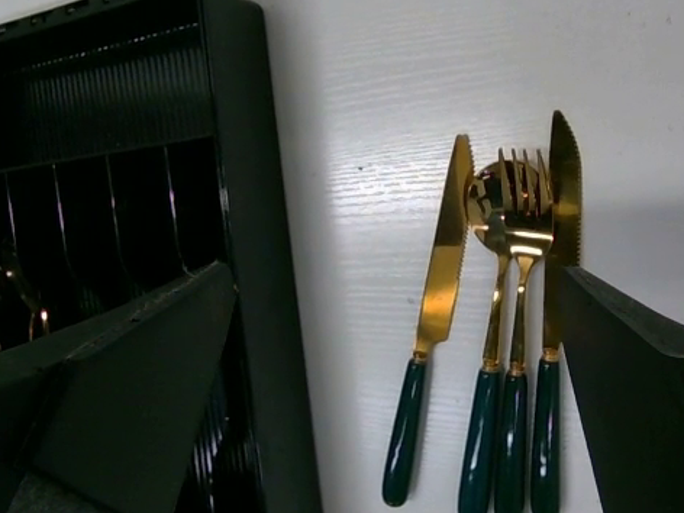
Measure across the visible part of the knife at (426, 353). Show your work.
True size ≈ 19.0 cm
Opposite edges: (394, 506), (470, 148)
Apparent size = √((470 − 394)² + (506 − 148)²) = 366 px
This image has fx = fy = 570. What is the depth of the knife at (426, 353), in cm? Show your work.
Distance from the camera = focal length × true size / apparent size = 570 × 19.0 / 366 = 29.6 cm
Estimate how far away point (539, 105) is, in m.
0.266
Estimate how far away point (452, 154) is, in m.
0.281
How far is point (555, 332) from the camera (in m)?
0.267
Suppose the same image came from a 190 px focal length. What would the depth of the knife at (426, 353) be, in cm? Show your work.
Distance from the camera = focal length × true size / apparent size = 190 × 19.0 / 366 = 9.9 cm
